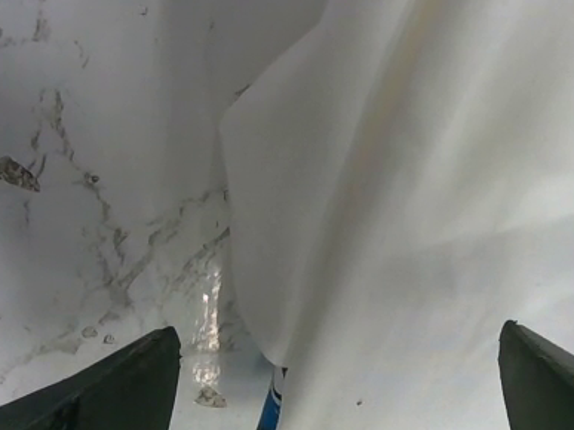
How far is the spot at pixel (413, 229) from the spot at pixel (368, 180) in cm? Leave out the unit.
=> 1.9
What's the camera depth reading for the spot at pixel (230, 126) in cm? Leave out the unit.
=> 15.4
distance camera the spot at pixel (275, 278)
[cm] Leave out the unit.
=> 16.5
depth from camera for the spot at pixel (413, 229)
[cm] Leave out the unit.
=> 15.8
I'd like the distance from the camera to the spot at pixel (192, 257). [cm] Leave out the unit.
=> 16.3
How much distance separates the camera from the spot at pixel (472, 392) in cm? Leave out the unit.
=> 17.1
